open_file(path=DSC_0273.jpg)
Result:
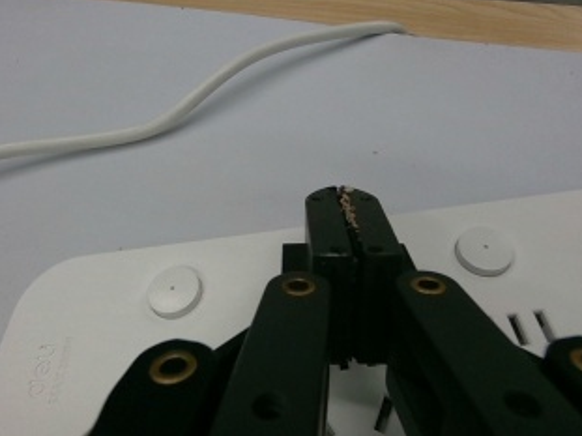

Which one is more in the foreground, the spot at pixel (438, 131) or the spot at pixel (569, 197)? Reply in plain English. Of the spot at pixel (438, 131) and the spot at pixel (569, 197), the camera is closer to the spot at pixel (569, 197).
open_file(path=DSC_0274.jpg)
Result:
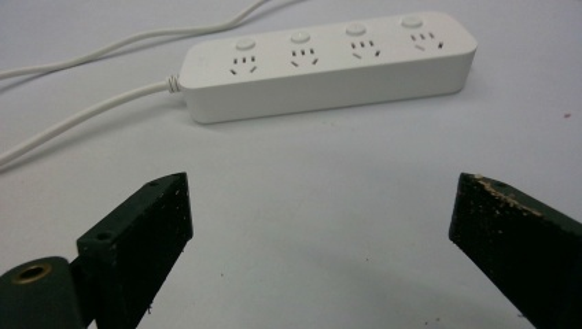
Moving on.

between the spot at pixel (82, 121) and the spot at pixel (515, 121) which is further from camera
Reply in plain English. Of the spot at pixel (82, 121) and the spot at pixel (515, 121), the one sitting further away is the spot at pixel (82, 121).
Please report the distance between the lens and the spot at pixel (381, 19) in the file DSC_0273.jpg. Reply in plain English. The spot at pixel (381, 19) in the file DSC_0273.jpg sits 293mm from the camera.
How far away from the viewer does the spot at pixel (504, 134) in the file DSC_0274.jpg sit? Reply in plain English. The spot at pixel (504, 134) in the file DSC_0274.jpg lies at roughly 182mm from the camera.
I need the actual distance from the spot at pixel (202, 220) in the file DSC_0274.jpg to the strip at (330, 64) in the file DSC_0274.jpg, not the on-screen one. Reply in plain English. The actual distance between the spot at pixel (202, 220) in the file DSC_0274.jpg and the strip at (330, 64) in the file DSC_0274.jpg is close to 127mm.
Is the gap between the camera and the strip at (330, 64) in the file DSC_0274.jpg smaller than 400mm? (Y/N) Y
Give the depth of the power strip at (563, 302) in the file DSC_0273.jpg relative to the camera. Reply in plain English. The power strip at (563, 302) in the file DSC_0273.jpg lies at roughly 97mm from the camera.
